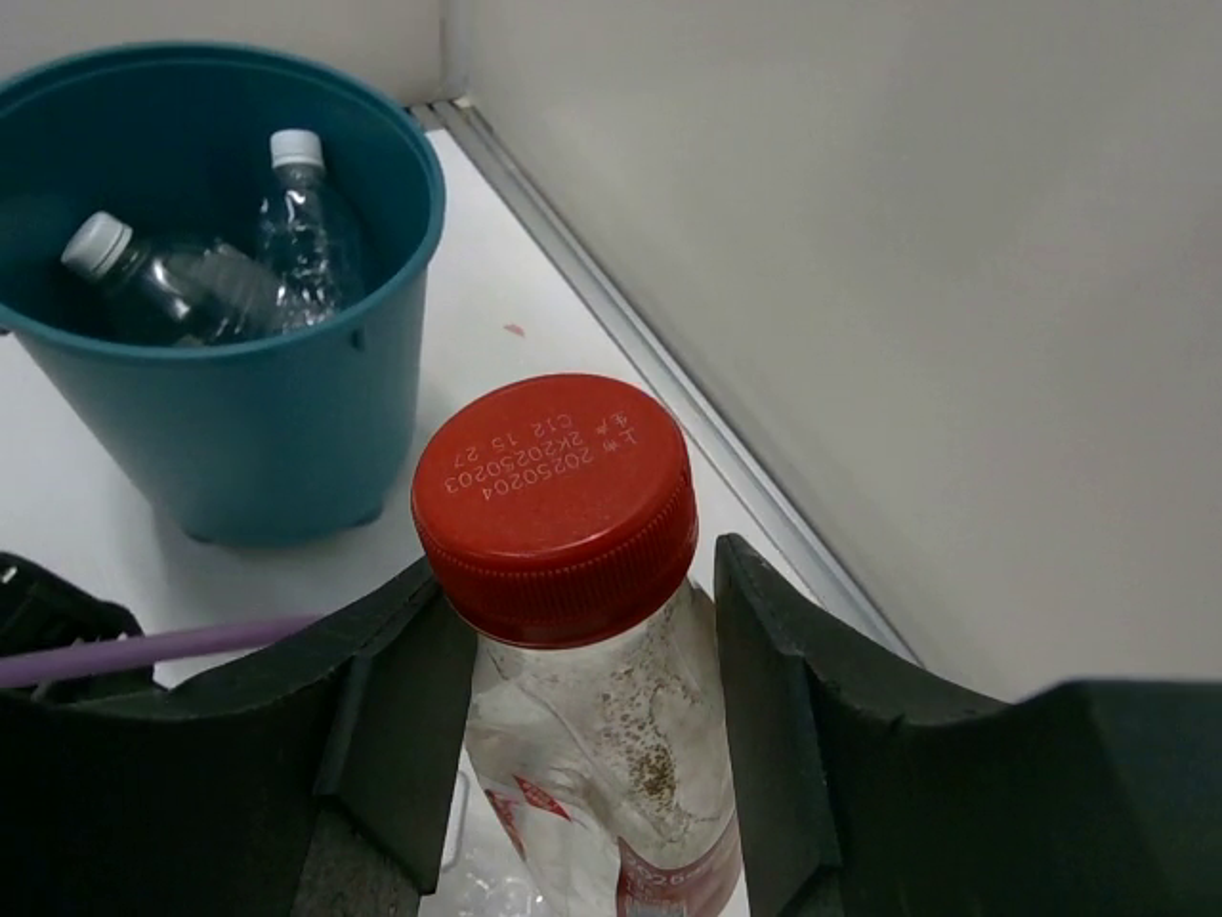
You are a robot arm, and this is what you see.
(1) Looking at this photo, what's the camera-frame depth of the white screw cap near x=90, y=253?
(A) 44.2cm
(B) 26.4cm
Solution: A
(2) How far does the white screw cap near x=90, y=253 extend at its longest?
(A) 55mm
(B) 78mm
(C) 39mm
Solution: C
